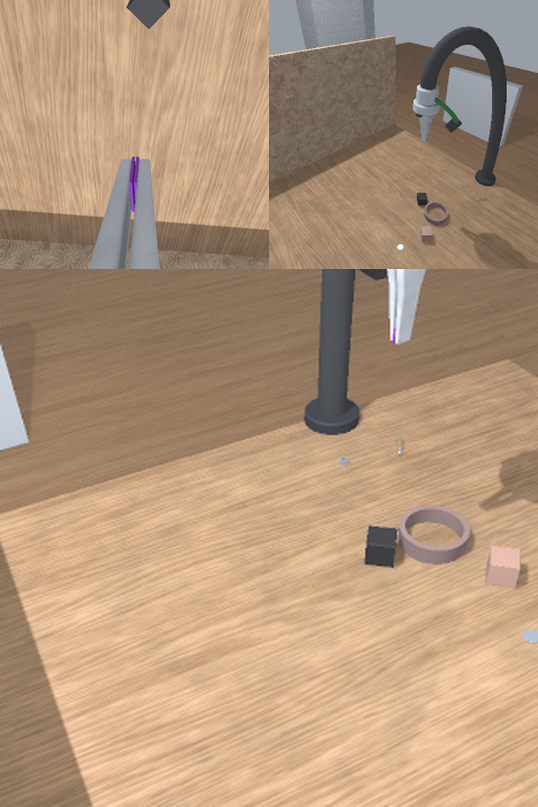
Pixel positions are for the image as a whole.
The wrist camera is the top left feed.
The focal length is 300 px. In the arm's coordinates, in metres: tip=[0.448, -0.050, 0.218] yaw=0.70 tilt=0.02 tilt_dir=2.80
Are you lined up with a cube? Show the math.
Cube: pixel (149, 4)
Where the gripper would land: (153, 14)
Offset right in the image: about -0.005 m
Offset up in the image: about 0.012 m
Image right, in the arm's axes = (cos(yaw), sin(yaw)) = (cos(0.70), sin(0.70)) = (0.765, 0.644)
Image up, in the arm's axes = (-sin(yaw), cos(yaw)) = (-0.644, 0.765)
Move = offset right * image right + offset up * image up = -0.005 * (0.765, 0.644) + 0.012 * (-0.644, 0.765) = (-0.012, 0.006) m
Target = tip + move = (0.448, -0.050) + (-0.012, 0.006) = (0.436, -0.044) m
Length of the move = sqrt((-0.012)^2 + 0.006^2) = 0.013 m
Lined up (within 0.02 m)? 0.013 < 0.02, so yes
